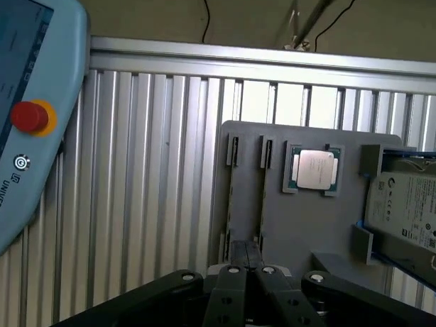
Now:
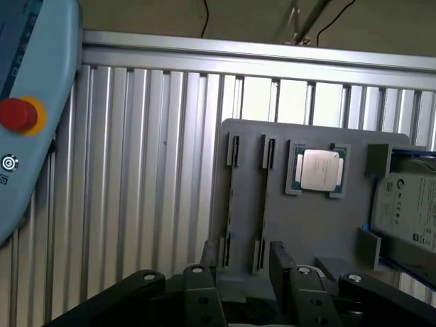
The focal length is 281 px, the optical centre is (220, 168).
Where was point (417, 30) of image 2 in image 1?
[416, 32]
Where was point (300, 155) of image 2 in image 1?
[296, 155]
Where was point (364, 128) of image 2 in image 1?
[358, 129]
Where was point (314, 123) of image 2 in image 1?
[311, 125]
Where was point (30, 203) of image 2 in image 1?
[40, 201]
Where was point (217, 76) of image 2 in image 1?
[218, 80]
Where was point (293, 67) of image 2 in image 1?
[290, 71]
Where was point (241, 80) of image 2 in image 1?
[241, 84]
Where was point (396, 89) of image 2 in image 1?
[389, 92]
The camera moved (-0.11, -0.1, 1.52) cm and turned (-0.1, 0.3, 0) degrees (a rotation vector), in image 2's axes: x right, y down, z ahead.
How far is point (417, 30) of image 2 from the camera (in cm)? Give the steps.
In image 1: (416, 32)
Lens distortion: small
With the camera's turn undone = (416, 32) rotated by (0.1, -0.3, 0) degrees = (414, 32)
Disparity in x = 414 - 417 = -3 px, too small to triangulate
Depth ≈ 115.4 cm
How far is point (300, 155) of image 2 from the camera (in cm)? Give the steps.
In image 1: (296, 155)
Lens distortion: small
With the camera's turn undone = (296, 155) rotated by (0.1, -0.3, 0) degrees = (294, 155)
Disparity in x = 294 - 300 = -6 px, too small to triangulate
Depth ≈ 29.2 cm
